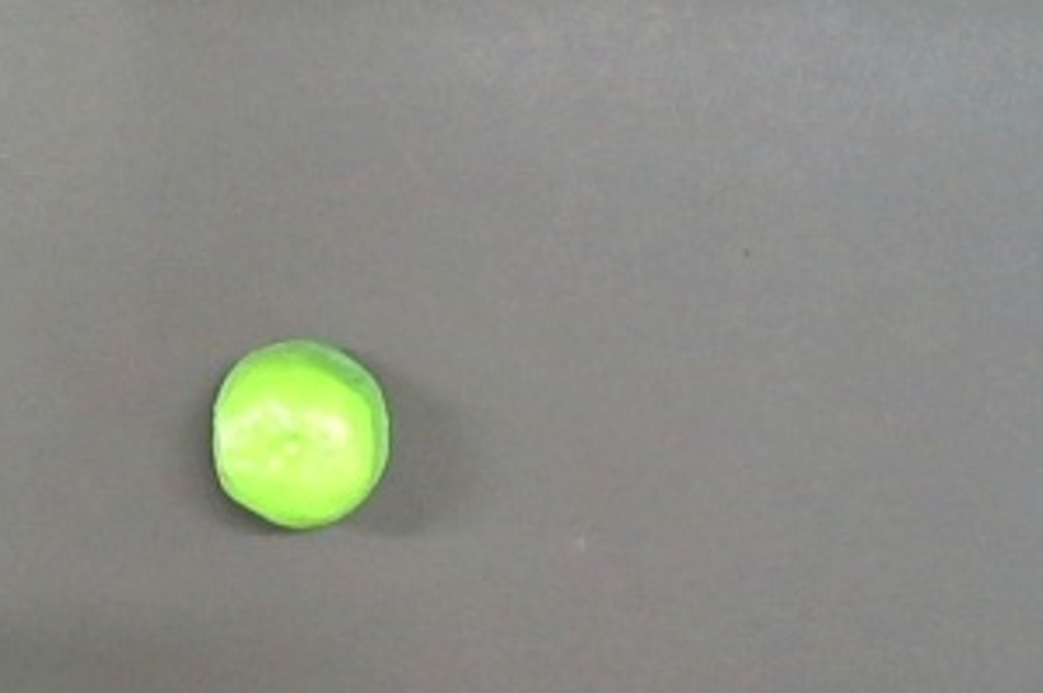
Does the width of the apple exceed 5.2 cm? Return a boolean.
True

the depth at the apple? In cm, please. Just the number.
54.3

